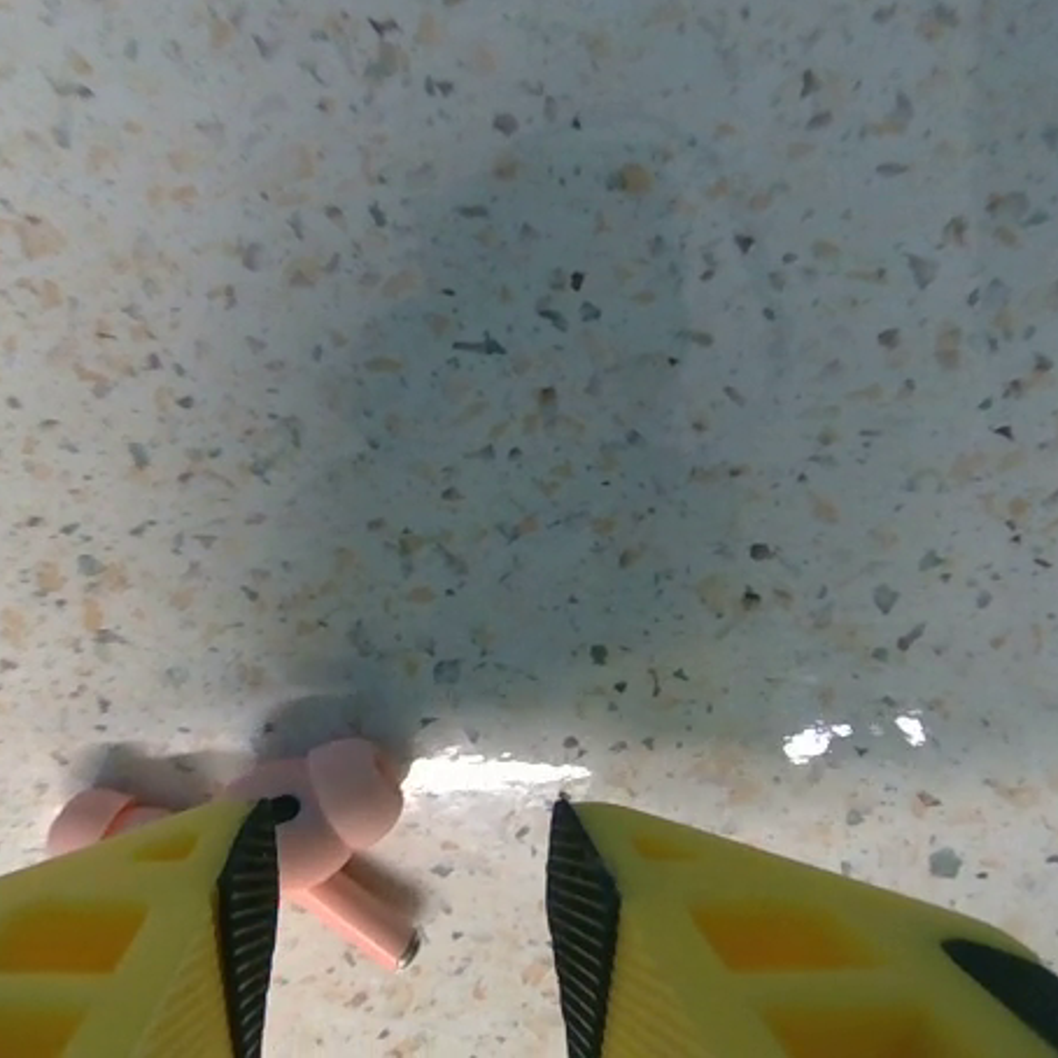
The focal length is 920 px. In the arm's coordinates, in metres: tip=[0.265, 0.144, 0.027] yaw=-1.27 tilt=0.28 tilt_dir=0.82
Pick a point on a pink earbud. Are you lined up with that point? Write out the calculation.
Pink earbud: at (339, 802)
Where the gripper would land: (432, 758)
Error right in the image ≈ -0.010 m
Error up in the image ≈ -0.002 m
Image right, in the arm's axes = (cos(yaw), sin(yaw)) = (cos(-1.27), sin(-1.27)) = (0.296, -0.955)
Image up, in the arm's axes = (-sin(yaw), cos(yaw)) = (0.955, 0.296)
Move = error right · image right + error up · image up = -0.010 · (0.296, -0.955) + (-0.002) · (0.955, 0.296) = (-0.005, 0.009) m
Target = tip + move = (0.265, 0.144) + (-0.005, 0.009) = (0.260, 0.153) m
Length of the move = √((-0.005)² + 0.009²) = 0.010 m
Lined up (within 0.02 m)? 0.010 < 0.02, so yes
